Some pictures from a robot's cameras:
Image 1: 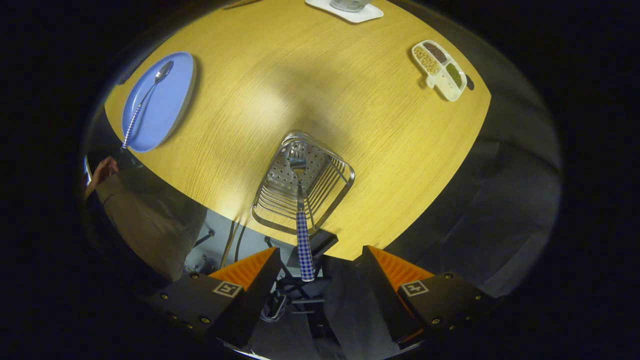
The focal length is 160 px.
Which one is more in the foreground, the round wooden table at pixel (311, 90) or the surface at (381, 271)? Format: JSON {"result": "surface at (381, 271)"}
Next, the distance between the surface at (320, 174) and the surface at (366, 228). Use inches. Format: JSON {"result_in": 7.4}
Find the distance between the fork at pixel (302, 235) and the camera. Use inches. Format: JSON {"result_in": 6.6}
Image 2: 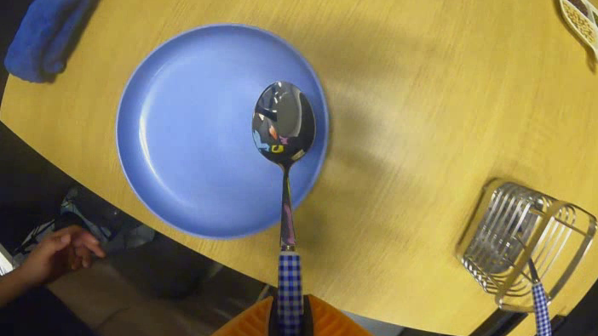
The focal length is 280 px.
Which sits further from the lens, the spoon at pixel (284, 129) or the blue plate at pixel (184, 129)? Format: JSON {"result": "blue plate"}
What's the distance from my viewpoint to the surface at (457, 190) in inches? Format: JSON {"result_in": 8.9}
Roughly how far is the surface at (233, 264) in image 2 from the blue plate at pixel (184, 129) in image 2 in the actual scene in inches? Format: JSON {"result_in": 6.7}
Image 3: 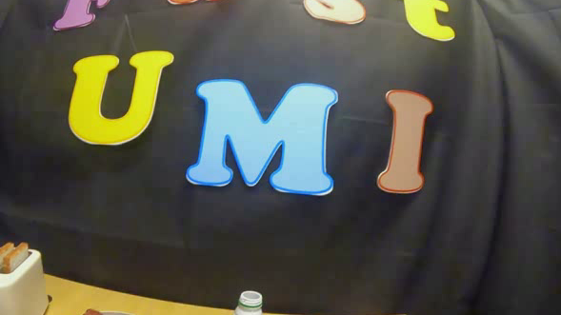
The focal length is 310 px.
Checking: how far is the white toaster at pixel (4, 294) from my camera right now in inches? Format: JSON {"result_in": 13.7}
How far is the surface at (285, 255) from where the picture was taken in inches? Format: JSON {"result_in": 28.5}
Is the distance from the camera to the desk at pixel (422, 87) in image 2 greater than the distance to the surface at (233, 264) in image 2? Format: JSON {"result": false}
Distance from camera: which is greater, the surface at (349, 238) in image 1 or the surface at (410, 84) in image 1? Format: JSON {"result": "surface at (349, 238) in image 1"}
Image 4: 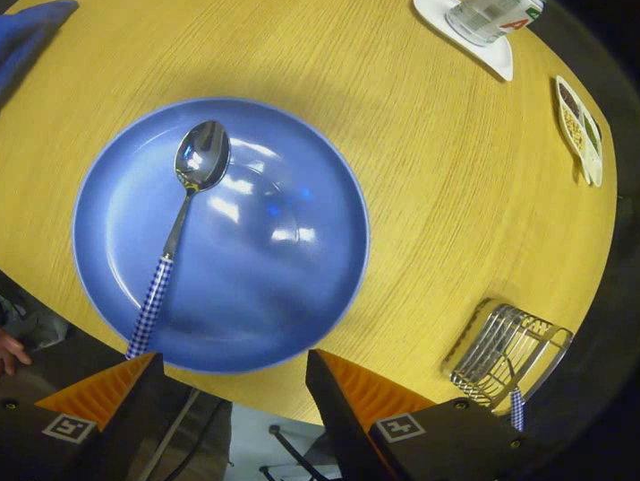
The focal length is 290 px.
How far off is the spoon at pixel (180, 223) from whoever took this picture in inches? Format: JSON {"result_in": 7.3}
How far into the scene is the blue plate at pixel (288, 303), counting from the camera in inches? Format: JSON {"result_in": 8.2}
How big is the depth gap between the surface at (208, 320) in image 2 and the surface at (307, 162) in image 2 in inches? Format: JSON {"result_in": 2.6}
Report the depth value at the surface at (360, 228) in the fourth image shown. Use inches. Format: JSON {"result_in": 7.7}
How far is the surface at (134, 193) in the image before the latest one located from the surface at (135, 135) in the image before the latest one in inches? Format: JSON {"result_in": 6.7}
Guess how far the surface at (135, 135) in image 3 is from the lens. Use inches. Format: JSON {"result_in": 28.6}
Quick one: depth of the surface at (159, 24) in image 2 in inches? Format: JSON {"result_in": 9.7}
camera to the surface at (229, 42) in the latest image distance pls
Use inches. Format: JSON {"result_in": 7.4}
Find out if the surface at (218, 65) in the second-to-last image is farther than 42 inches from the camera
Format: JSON {"result": false}
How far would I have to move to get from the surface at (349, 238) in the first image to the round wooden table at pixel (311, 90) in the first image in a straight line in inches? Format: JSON {"result_in": 13.7}
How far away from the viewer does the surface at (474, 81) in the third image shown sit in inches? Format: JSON {"result_in": 29.3}
